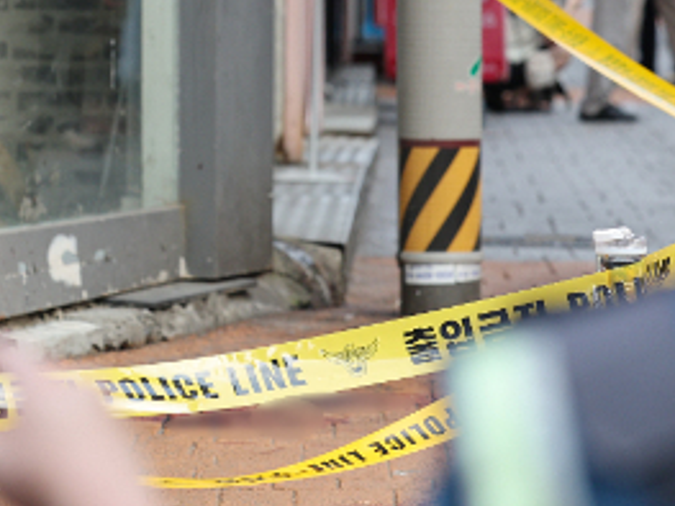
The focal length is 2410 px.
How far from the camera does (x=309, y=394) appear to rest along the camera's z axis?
225 inches

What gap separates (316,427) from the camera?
6.37 meters

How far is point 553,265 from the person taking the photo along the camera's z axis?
999 centimetres

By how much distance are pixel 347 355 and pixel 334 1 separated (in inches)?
574

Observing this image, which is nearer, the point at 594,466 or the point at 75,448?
the point at 594,466

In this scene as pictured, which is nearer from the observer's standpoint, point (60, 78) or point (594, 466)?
point (594, 466)

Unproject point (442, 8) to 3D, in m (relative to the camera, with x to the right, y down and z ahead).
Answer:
(0.35, -0.82, 8.05)

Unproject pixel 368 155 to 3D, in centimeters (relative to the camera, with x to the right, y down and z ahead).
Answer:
(17, -55, 1362)

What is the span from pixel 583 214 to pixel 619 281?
218 inches

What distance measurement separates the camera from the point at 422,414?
5699mm

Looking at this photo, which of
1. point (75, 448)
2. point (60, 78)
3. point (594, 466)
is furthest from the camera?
point (60, 78)

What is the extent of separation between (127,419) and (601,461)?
543 centimetres

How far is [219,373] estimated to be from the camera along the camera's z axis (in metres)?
5.60

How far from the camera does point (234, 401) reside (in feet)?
18.3

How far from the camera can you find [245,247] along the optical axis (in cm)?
883

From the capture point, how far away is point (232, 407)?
18.3ft

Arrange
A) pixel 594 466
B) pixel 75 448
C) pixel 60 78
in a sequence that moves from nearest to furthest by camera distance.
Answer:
1. pixel 594 466
2. pixel 75 448
3. pixel 60 78

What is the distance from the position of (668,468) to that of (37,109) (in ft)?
23.7

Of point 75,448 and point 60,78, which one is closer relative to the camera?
point 75,448

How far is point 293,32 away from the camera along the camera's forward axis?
46.3 ft

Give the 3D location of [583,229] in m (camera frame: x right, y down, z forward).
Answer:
(1.12, -0.11, 10.94)

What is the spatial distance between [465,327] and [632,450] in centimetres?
470

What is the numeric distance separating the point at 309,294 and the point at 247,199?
1.42 ft
